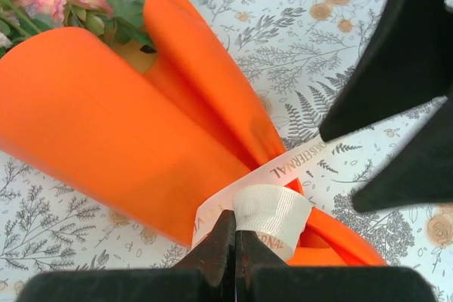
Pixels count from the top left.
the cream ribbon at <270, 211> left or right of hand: right
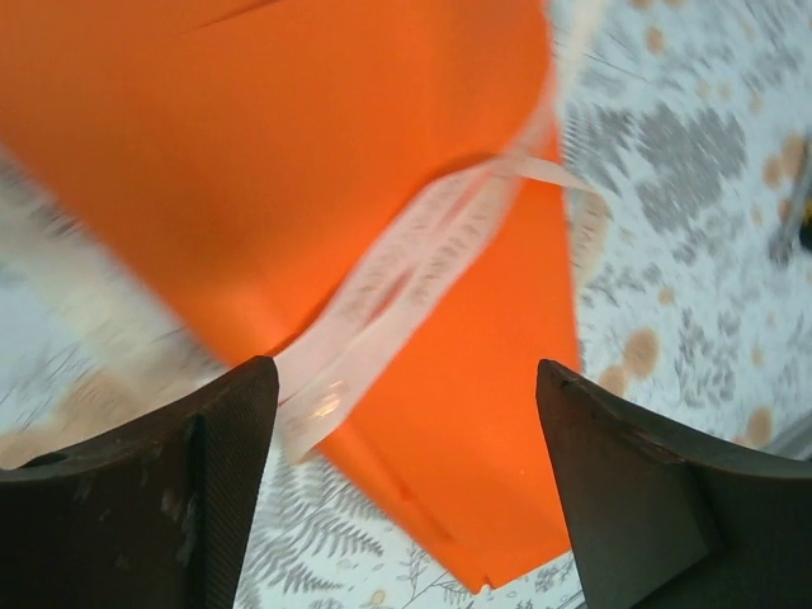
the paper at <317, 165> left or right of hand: left
